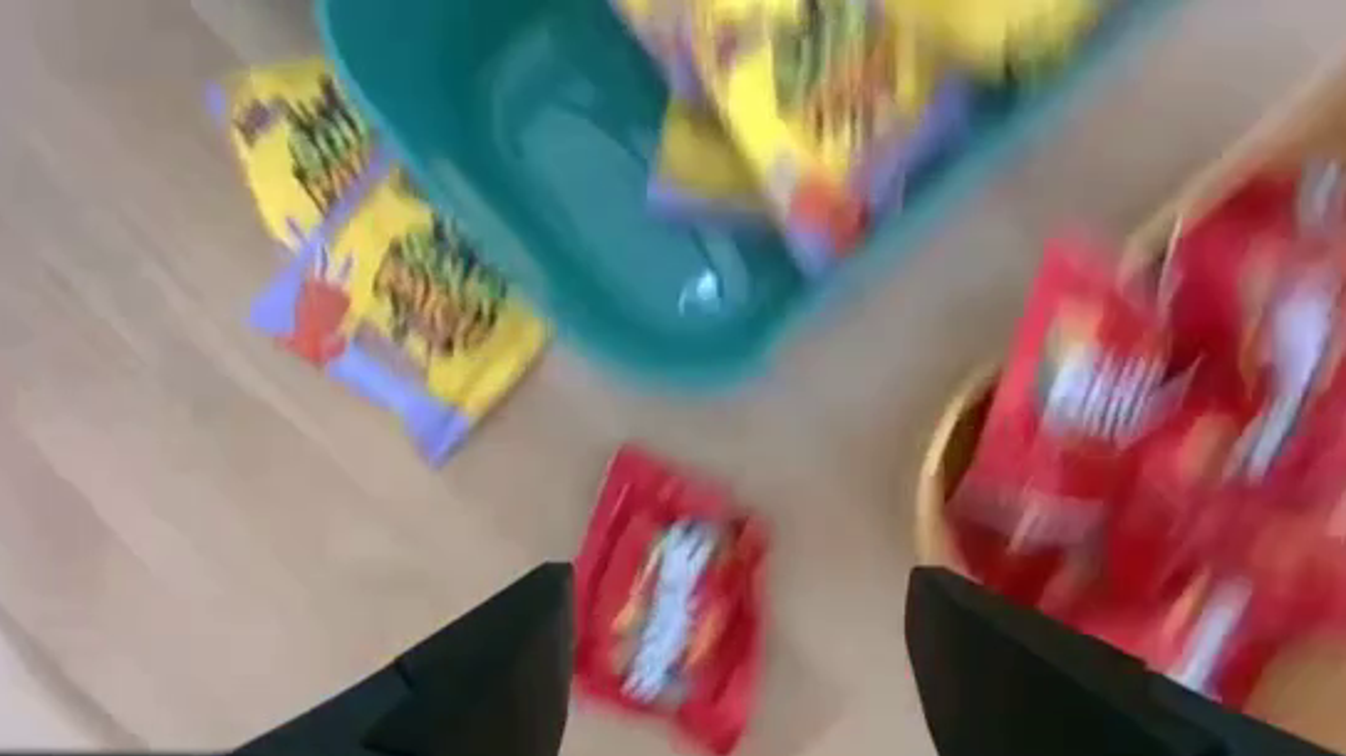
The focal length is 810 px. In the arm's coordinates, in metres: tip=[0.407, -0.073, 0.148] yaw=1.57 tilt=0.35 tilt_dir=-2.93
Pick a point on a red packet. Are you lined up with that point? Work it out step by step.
Red packet: at (668, 601)
Where the gripper would land: (736, 503)
Gap right in the image ≈ -0.021 m
Gap up in the image ≈ -0.029 m
Image right, in the arm's axes = (cos(yaw), sin(yaw)) = (cos(1.57), sin(1.57)) = (0.001, 1.000)
Image up, in the arm's axes = (-sin(yaw), cos(yaw)) = (-1.000, 0.001)
Move = gap right × image right + gap up × image up = -0.021 × (0.001, 1.000) + (-0.029) × (-1.000, 0.001) = (0.029, -0.021) m
Target = tip + move = (0.407, -0.073) + (0.029, -0.021) = (0.436, -0.094) m
Distance to move = √(0.029² + (-0.021)²) = 0.036 m
Lined up (within 0.02 m)? 0.036 ≥ 0.02, so no
